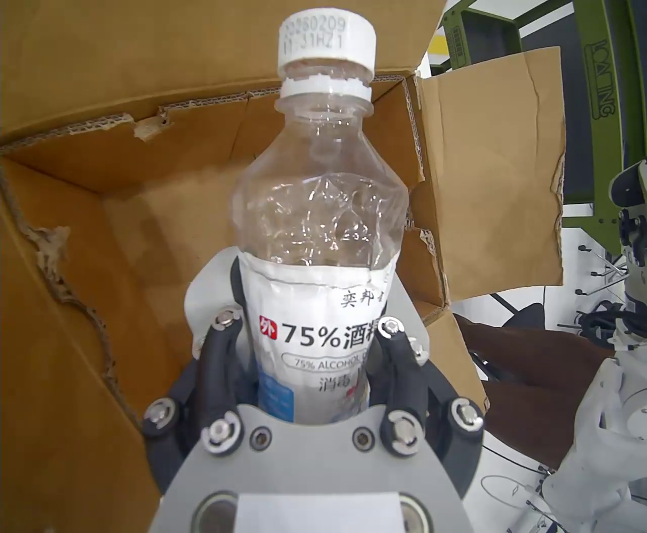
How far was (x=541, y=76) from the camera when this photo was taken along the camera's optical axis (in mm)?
189

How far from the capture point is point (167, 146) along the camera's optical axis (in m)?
0.192

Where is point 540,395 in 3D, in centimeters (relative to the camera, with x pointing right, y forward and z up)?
(68.0, 67.5, -38.3)

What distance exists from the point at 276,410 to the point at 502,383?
3.411 ft

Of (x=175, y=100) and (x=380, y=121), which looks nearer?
(x=175, y=100)

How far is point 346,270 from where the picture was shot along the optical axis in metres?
0.074

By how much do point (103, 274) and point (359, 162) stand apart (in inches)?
8.95

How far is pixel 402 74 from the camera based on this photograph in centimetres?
20.3

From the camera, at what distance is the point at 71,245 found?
6.27 inches

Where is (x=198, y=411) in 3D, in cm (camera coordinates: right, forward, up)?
(-3.2, 6.4, -3.9)

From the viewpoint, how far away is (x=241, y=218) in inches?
3.04

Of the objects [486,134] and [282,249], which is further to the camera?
[486,134]

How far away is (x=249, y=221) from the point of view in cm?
7.5

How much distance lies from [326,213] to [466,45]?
953mm

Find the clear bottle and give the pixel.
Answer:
(320,212)

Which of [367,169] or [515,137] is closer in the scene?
[367,169]

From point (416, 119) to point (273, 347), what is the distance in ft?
0.785

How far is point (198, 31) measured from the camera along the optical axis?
11.9 centimetres
